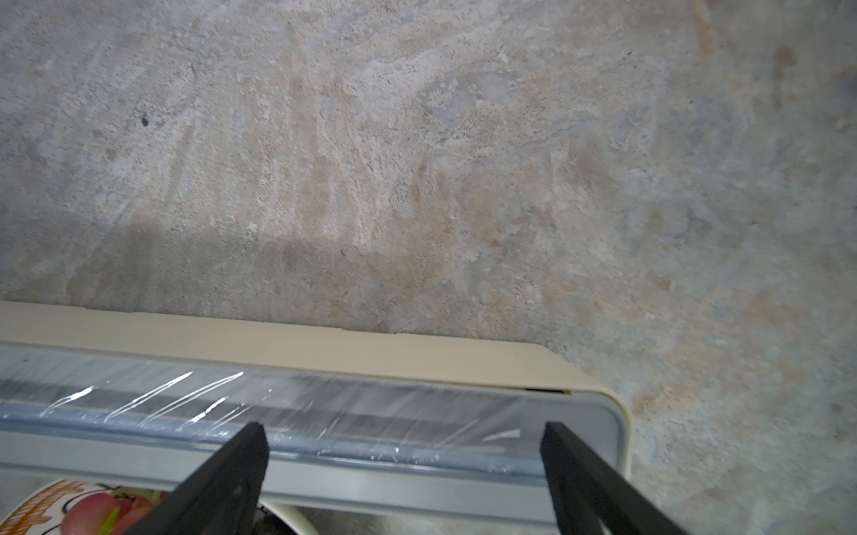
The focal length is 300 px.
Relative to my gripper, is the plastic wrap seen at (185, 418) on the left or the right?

I'd say left.

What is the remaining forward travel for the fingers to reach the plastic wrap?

I'd say 0.7 inches.

